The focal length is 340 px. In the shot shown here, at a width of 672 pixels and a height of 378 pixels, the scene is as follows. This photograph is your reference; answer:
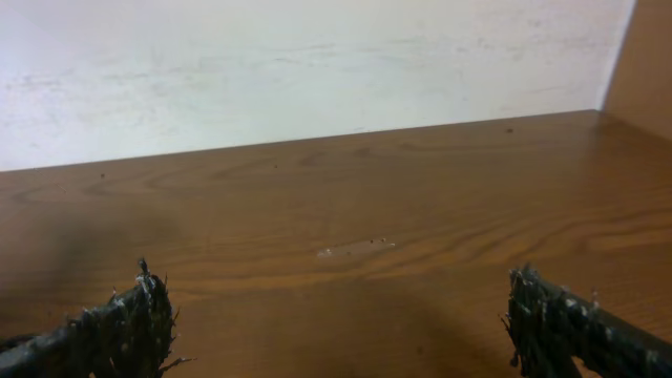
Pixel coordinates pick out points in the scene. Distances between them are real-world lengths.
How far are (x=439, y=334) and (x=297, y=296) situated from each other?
0.123m

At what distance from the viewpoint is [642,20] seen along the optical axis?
0.530 meters

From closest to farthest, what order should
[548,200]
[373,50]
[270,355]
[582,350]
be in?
[582,350], [270,355], [548,200], [373,50]

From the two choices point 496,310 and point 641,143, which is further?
point 641,143

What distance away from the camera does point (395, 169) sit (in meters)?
0.481

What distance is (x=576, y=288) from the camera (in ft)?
0.928

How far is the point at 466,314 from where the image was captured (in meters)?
0.273

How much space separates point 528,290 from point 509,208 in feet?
1.100

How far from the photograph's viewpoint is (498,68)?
22.31 inches

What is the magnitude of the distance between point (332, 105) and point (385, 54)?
118mm

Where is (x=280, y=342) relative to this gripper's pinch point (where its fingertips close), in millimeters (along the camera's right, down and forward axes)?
(-41, 88, 174)

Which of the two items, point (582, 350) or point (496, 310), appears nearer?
point (582, 350)

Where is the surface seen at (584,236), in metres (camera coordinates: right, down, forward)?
(0.248, 0.049, 0.334)

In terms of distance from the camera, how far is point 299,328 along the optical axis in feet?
0.912

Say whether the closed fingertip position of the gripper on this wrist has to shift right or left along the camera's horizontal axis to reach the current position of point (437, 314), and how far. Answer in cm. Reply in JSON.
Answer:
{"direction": "right", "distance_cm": 8.5}

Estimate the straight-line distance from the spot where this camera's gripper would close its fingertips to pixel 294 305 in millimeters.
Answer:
217

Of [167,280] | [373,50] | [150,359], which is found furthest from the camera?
[373,50]

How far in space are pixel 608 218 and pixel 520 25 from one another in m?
0.344

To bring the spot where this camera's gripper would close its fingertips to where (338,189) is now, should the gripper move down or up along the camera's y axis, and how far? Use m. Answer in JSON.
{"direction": "up", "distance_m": 0.032}

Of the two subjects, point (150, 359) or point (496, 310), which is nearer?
point (150, 359)

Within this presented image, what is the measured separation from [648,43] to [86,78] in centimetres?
87.2

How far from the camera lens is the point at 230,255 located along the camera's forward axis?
14.25 inches

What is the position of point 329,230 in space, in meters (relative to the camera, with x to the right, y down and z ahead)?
(-0.004, 0.048, 0.380)

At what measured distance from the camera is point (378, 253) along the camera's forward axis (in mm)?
342

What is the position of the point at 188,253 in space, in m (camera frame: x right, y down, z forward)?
(-0.157, 0.072, 0.370)

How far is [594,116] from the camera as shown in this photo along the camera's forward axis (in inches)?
22.91

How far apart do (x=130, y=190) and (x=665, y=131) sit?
803mm
